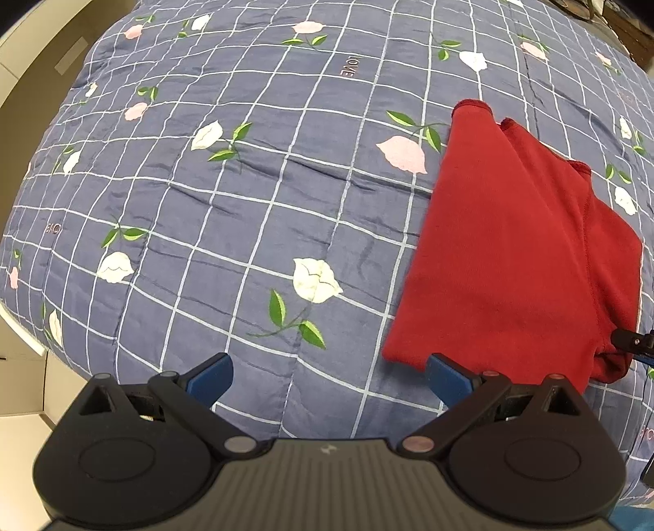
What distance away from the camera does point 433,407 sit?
242 millimetres

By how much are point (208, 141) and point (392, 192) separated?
0.23m

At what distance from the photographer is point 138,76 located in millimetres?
390

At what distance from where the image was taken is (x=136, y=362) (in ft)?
0.92

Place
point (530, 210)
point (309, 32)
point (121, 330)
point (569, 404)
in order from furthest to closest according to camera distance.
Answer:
point (309, 32), point (121, 330), point (530, 210), point (569, 404)

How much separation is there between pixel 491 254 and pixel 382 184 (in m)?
0.13

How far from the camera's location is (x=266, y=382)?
0.869 ft

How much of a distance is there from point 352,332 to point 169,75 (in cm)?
50.9

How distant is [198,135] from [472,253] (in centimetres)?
34.4

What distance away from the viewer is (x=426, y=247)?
246 millimetres

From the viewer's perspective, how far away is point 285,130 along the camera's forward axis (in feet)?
1.03

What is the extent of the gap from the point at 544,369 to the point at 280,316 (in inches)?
10.03

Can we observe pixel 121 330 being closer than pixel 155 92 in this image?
Yes

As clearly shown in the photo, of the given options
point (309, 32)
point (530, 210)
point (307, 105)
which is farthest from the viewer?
point (309, 32)

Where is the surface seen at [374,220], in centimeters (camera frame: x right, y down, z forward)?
(4.3, -6.1, 28.7)

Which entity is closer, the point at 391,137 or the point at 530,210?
the point at 530,210

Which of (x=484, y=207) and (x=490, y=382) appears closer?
(x=490, y=382)

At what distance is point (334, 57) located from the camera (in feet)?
1.11

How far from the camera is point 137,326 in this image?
28.7cm

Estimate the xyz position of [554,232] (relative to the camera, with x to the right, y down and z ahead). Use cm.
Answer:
(22.8, -5.2, 24.2)

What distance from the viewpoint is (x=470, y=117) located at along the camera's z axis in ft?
0.88

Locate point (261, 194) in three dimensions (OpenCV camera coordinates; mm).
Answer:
(-71, -94, 303)

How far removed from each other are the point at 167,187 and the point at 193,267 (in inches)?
4.60
